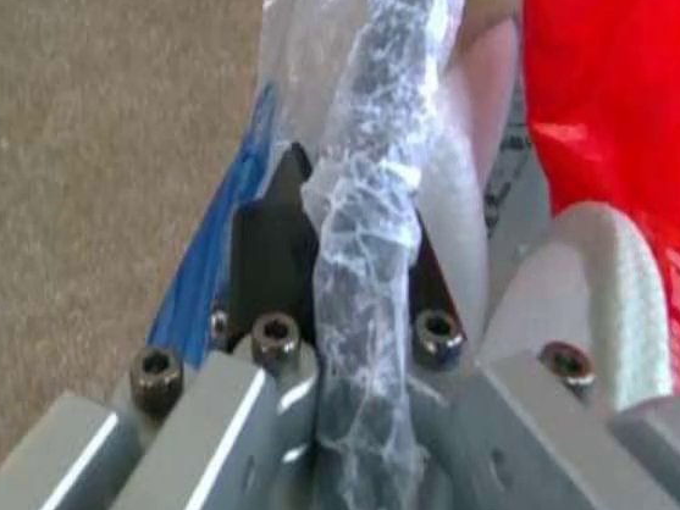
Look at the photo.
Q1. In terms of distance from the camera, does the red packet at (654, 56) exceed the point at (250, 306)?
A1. Yes

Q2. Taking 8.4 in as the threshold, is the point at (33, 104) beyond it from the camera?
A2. Yes

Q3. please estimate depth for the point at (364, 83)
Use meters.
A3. 0.122

